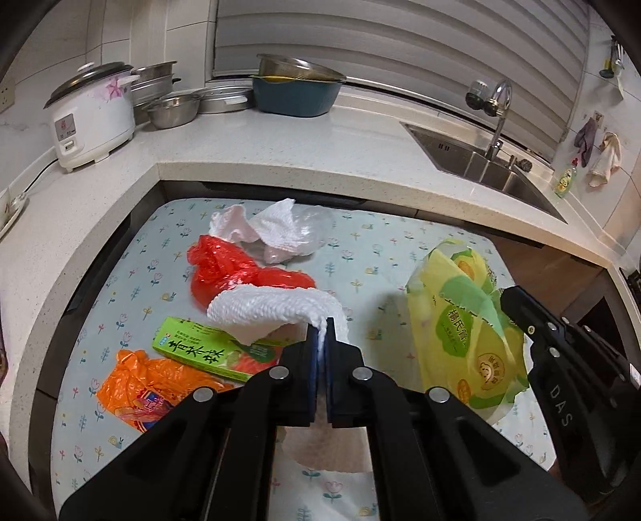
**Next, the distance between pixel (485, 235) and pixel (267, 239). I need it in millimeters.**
Straight line: 448 millimeters.

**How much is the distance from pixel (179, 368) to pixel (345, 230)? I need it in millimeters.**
Close to 303 millimeters.

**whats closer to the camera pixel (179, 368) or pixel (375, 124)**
It's pixel (179, 368).

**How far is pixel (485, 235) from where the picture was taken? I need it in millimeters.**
It's 447 millimeters away.

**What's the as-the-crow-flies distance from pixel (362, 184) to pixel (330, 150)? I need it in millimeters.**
Around 112 millimeters.

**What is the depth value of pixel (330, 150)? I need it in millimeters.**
It's about 441 millimeters away.

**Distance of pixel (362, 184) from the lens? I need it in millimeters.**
That's 390 millimeters.

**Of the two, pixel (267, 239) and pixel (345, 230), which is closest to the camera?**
Pixel (267, 239) is in front.

